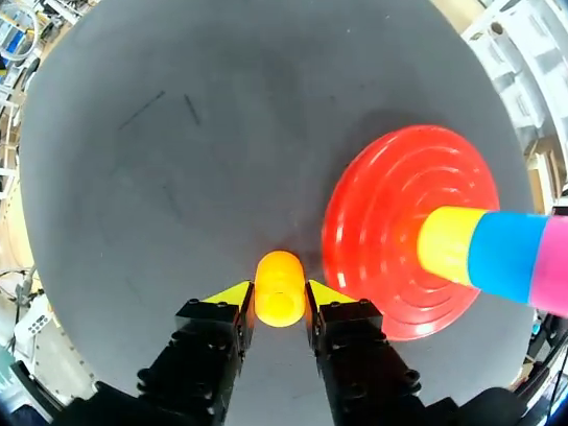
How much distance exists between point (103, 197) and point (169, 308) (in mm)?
117

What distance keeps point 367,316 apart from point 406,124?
0.144m

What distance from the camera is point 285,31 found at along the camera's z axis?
5.55 inches

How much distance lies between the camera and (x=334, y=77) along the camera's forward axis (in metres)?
0.143

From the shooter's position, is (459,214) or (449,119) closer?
(459,214)

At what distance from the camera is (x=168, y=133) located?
14.9 cm

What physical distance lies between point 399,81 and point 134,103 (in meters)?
0.233

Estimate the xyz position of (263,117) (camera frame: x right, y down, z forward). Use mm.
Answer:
(-15, -68, 146)

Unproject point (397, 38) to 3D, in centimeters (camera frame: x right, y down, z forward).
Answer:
(10.6, -16.3, 13.7)

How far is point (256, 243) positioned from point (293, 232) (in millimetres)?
27

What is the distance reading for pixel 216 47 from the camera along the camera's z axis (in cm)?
14.3

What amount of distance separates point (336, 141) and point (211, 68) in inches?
4.63

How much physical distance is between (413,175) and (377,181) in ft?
0.089

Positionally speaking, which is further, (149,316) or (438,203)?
(149,316)

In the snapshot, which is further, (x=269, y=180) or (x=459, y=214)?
(x=269, y=180)

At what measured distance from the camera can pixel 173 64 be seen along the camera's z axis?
0.145 m

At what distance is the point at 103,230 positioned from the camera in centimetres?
15.5

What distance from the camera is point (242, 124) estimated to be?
0.483 ft

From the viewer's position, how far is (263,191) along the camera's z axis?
0.150 m

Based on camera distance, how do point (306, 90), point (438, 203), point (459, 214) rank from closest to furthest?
point (459, 214)
point (438, 203)
point (306, 90)

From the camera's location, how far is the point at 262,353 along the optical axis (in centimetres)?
15.7

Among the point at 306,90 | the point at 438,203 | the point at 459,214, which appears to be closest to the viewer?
the point at 459,214

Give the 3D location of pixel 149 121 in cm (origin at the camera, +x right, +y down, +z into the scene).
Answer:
(-11.3, -7.5, 14.8)
